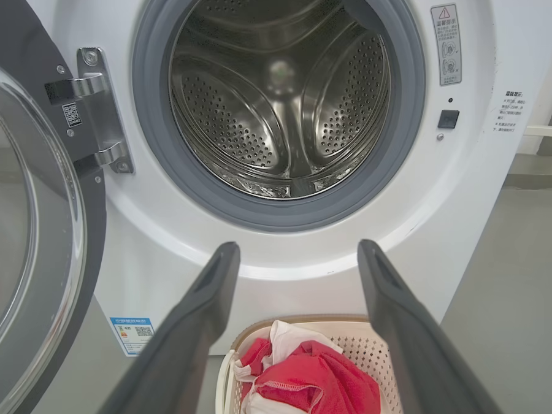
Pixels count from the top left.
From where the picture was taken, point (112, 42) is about 35 centimeters away.
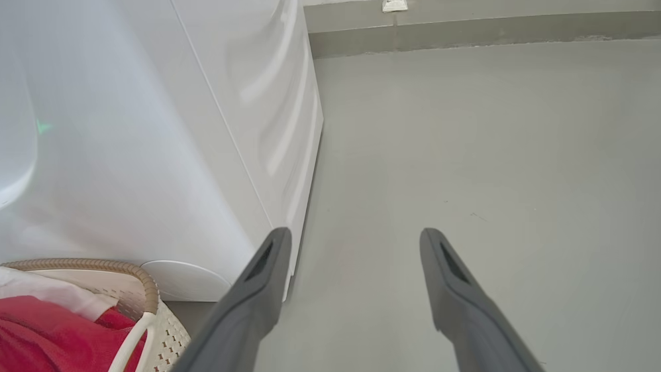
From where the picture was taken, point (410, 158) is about 69 centimeters away.
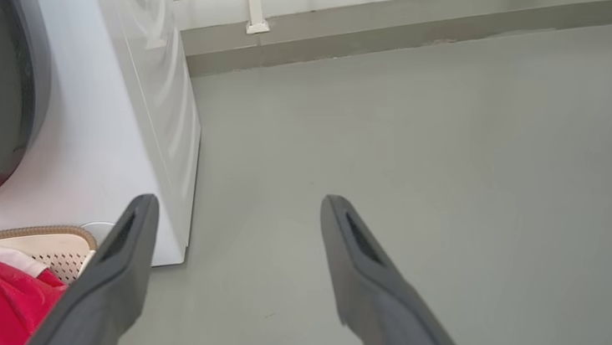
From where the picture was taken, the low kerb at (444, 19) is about 140 centimeters away.
